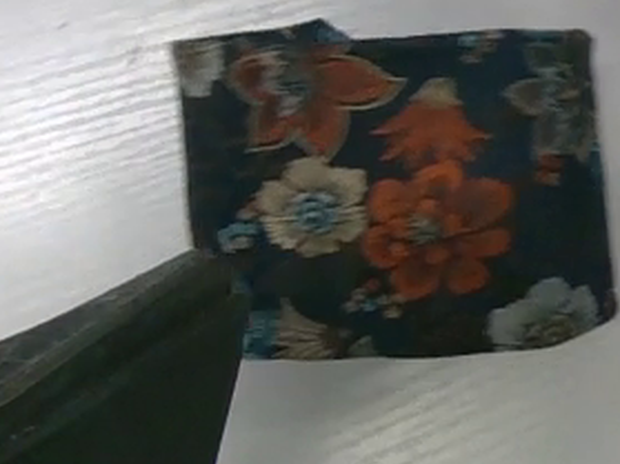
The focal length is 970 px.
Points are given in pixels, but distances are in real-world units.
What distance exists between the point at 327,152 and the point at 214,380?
73 millimetres

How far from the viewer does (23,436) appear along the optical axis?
97mm

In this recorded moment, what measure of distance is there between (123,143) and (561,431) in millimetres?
145

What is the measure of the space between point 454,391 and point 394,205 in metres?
0.091

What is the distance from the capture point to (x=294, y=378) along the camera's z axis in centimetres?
27.3

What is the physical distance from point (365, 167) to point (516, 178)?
0.031 m

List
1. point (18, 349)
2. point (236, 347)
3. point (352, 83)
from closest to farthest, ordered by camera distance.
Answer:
point (18, 349) → point (236, 347) → point (352, 83)

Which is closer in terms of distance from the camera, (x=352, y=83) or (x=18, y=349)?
(x=18, y=349)

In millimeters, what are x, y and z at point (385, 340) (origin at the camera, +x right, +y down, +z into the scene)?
(17, 23, 209)

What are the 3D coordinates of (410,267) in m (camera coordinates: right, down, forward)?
(0.022, 0.007, 0.205)

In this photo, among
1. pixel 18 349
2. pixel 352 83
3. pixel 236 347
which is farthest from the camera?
pixel 352 83

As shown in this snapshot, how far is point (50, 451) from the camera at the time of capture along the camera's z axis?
10.1cm

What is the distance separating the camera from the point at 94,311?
4.88 inches

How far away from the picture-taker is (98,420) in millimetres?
111

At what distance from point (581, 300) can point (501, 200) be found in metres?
0.029

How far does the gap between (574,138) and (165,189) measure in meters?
0.117

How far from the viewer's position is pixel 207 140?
0.719ft

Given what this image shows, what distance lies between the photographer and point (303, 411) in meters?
0.274

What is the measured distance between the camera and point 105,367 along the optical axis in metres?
0.112

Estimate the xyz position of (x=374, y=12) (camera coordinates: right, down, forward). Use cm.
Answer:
(1.8, -6.2, 27.0)

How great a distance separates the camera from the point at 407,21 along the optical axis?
0.887 feet
